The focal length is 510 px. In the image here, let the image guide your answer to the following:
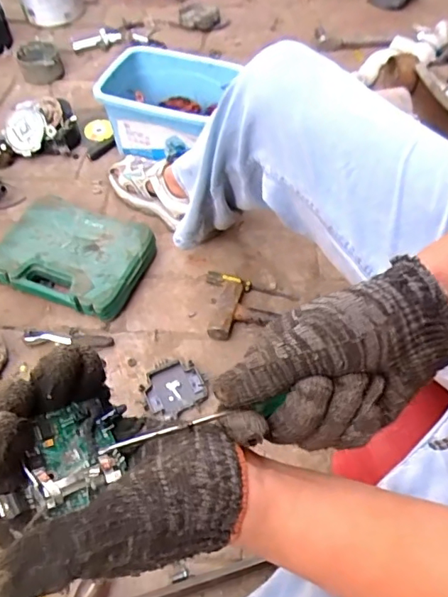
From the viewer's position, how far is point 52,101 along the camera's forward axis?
1133mm

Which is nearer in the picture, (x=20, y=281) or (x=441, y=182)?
(x=441, y=182)

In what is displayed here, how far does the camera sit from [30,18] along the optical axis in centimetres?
147.8

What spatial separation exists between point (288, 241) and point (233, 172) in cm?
29.8

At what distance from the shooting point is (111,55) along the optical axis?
138.4 centimetres

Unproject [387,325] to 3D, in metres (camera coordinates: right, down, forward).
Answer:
(0.084, 0.014, 0.261)

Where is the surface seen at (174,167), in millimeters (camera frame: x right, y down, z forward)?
(-87, -229, 910)

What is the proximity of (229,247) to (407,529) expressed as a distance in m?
0.750

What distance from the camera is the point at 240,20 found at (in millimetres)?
1448

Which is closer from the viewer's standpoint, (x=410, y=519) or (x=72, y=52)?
(x=410, y=519)

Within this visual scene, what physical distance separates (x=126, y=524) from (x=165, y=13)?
154.9cm

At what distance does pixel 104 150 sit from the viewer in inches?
44.23

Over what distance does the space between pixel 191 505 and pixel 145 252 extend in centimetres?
70.9

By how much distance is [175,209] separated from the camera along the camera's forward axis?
0.957 meters

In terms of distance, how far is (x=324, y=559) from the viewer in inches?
9.45

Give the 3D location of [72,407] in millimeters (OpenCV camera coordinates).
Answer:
(-75, 54, 250)

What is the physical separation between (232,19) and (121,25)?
322 millimetres

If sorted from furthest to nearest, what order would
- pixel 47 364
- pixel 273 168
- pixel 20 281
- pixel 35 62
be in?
pixel 35 62 → pixel 20 281 → pixel 273 168 → pixel 47 364

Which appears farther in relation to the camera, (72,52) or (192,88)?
(72,52)

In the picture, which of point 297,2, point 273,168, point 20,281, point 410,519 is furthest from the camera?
point 297,2

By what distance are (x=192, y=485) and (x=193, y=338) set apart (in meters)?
0.644

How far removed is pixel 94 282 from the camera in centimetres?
85.8

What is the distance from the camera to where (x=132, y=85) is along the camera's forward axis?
1.083 meters
